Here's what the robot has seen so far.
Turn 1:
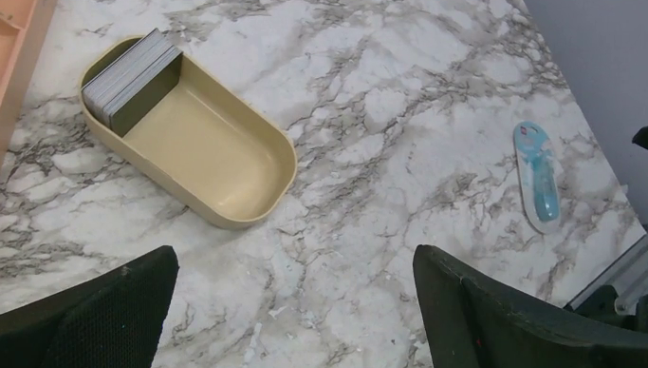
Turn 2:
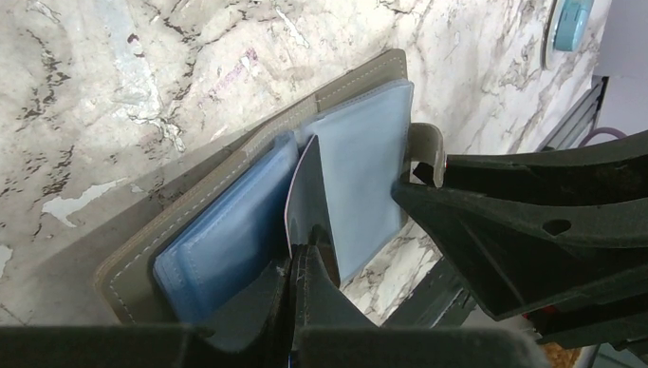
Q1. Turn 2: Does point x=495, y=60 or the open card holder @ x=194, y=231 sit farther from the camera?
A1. Point x=495, y=60

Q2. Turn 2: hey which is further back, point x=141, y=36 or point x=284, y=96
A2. Point x=284, y=96

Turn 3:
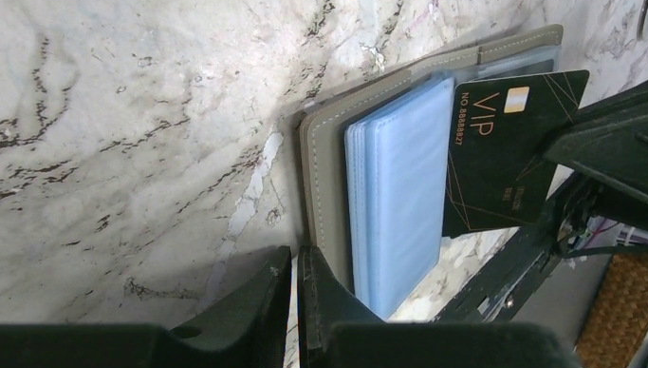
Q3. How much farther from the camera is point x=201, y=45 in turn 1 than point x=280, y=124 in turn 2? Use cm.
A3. 27.6cm

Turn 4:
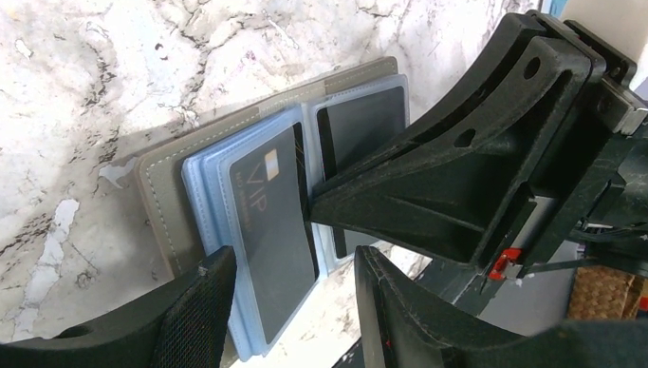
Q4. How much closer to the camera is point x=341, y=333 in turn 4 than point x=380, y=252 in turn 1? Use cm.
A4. 18.5cm

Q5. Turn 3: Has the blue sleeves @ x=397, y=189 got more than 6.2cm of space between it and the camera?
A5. Yes

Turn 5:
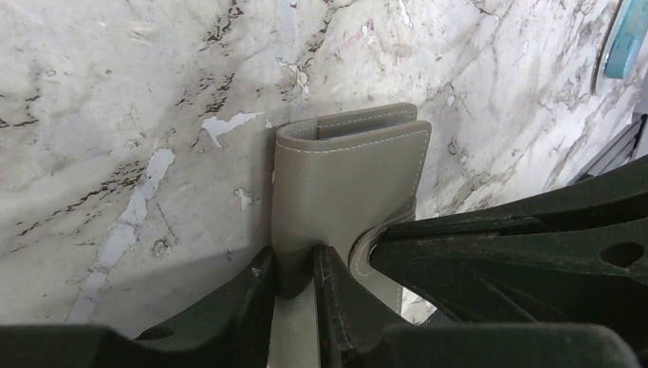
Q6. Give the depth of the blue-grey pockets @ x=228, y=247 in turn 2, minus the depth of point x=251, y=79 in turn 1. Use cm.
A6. -31.7cm

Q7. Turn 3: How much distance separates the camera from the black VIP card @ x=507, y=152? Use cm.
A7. About 19.1cm

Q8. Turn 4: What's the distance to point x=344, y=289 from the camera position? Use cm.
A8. About 25.0cm

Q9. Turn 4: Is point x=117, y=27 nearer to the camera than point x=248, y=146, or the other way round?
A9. Point x=117, y=27

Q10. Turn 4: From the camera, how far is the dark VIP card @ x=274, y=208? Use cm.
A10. About 17.6cm

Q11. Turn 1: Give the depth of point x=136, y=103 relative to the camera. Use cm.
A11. About 33.5cm

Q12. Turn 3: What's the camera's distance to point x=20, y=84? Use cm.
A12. About 8.1cm

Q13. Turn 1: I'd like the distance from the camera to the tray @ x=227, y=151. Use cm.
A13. About 39.8cm

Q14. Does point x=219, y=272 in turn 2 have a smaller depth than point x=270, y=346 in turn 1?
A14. Yes

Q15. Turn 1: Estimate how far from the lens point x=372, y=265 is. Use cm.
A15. About 43.4cm

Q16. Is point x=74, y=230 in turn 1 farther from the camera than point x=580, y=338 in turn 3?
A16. No

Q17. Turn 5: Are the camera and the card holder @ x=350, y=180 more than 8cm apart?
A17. Yes

